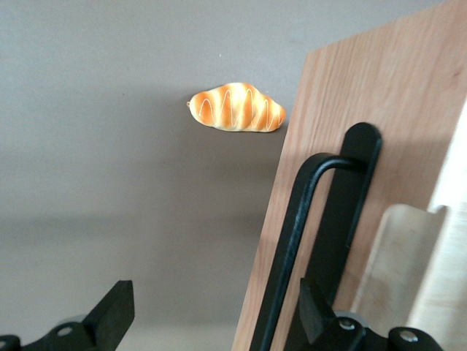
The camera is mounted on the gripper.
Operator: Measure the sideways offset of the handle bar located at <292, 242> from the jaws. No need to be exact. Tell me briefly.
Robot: 4 cm right or so.
